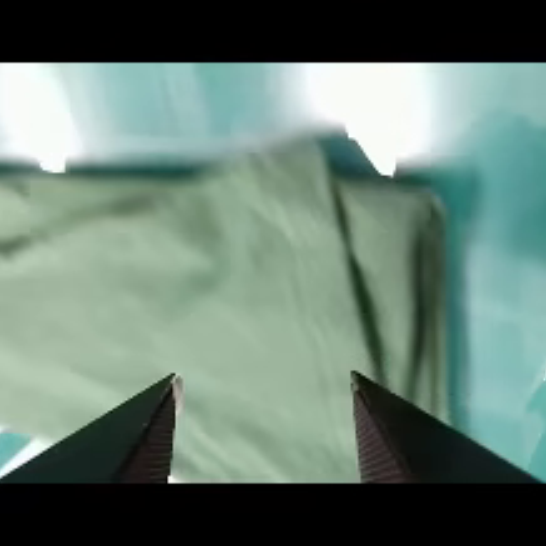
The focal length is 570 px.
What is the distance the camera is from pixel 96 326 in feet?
0.93

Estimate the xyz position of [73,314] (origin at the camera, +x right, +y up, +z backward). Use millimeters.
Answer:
(-102, -21, -289)

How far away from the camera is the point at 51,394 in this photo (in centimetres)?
33.7

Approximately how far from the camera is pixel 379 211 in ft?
0.61

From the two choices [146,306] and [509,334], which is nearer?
[509,334]

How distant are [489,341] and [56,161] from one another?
7.38 inches

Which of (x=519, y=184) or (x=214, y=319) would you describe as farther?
(x=214, y=319)

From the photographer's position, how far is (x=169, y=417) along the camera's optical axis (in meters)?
0.15

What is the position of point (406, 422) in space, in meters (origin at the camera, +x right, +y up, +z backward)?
(0.031, -0.035, -0.136)

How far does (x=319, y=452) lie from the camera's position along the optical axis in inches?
9.69

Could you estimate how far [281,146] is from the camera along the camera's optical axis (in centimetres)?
19.3

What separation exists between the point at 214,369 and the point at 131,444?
138 mm

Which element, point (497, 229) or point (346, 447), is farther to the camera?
point (346, 447)

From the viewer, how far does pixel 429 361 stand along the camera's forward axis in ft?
0.66

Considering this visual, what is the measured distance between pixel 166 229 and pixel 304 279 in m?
0.06

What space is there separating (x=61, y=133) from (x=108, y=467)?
172 millimetres

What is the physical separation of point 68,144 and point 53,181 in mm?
23

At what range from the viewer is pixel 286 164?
19.5cm

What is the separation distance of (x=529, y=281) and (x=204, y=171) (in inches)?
4.49

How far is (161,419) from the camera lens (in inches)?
5.56

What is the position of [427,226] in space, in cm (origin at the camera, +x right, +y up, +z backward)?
(4.7, 1.4, -18.1)
